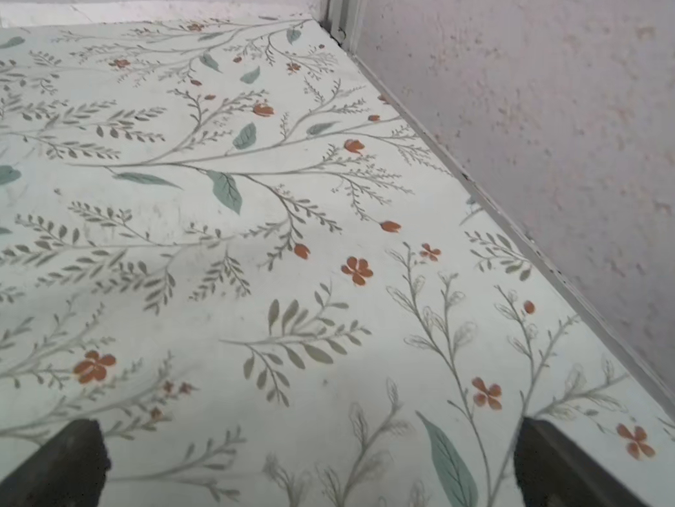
When the spot at pixel (333, 1) and the spot at pixel (571, 6) are compared by camera distance, the farther is the spot at pixel (333, 1).
As the crow flies, the spot at pixel (333, 1) to the spot at pixel (593, 38) is 11.8 in.
The scene depth at the spot at pixel (250, 259) is 8.9 in.
The vector from the spot at pixel (356, 143) to the spot at pixel (388, 260) has a length of 4.0 in.
Measured from the camera, the spot at pixel (388, 260) is 9.5 in away.
